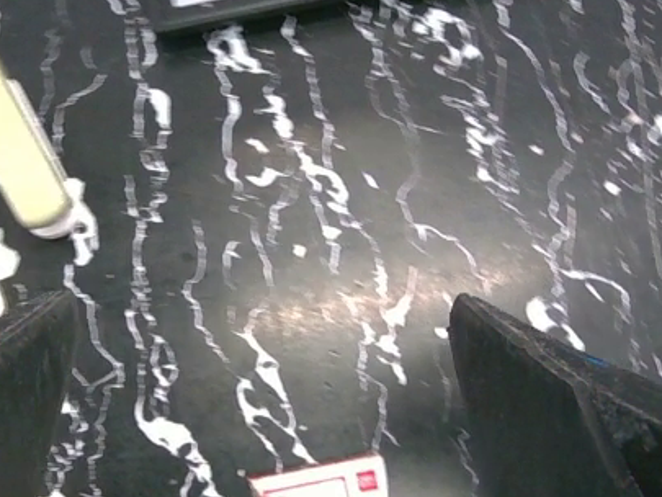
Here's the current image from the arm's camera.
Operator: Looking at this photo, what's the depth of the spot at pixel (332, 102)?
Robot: 15.3 inches
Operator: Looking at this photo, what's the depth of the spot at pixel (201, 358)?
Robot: 13.5 inches
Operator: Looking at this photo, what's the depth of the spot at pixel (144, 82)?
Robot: 14.9 inches
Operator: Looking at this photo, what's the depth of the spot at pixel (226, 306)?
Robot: 13.9 inches
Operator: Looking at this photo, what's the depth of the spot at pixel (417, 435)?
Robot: 13.6 inches
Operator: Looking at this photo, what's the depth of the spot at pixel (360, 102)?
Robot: 15.4 inches
